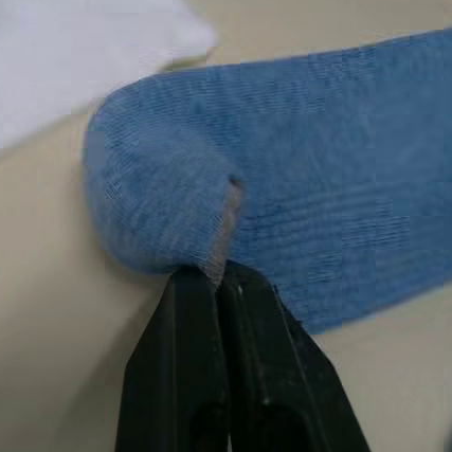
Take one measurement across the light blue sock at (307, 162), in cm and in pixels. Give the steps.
True size ≈ 7.8 cm
Opposite edges: (290, 58), (335, 324)
Size in the image = √((335 − 290)² + (324 − 58)²) = 270 px
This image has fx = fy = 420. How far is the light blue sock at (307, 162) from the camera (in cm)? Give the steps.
Depth = focal length × true size / size in the image = 420 × 7.8 / 270 = 12.1 cm
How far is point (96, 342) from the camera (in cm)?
10.0
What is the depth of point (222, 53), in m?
0.194
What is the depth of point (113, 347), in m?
0.099
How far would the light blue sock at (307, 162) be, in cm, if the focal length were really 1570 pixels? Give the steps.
Depth = focal length × true size / size in the image = 1570 × 7.8 / 270 = 45.4 cm
